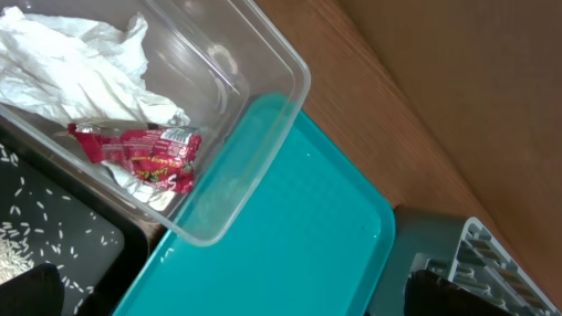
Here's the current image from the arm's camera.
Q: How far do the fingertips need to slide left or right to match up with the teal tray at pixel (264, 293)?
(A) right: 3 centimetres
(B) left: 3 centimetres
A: A
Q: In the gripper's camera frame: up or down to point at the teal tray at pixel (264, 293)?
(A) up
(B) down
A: B
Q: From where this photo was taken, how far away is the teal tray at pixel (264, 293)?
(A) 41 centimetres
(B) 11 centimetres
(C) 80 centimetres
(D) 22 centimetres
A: A
